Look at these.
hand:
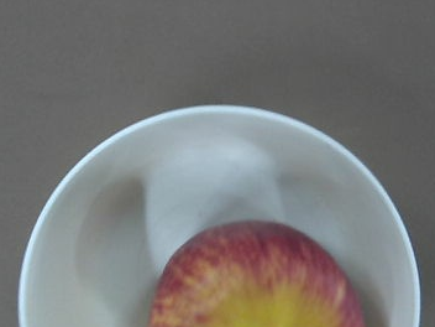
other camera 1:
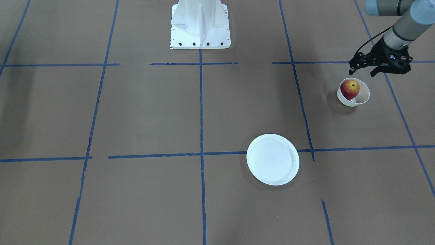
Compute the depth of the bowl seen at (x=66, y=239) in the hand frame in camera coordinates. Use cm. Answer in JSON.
{"answer_cm": 18.6}
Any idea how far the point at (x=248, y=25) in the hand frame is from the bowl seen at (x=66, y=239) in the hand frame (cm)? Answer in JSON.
{"answer_cm": 10.4}
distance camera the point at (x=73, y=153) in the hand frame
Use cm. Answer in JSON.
{"answer_cm": 22.0}
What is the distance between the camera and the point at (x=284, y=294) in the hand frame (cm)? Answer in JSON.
{"answer_cm": 15.9}
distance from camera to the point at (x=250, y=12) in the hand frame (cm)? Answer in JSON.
{"answer_cm": 22.0}
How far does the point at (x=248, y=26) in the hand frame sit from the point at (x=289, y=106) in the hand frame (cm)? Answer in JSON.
{"answer_cm": 3.4}
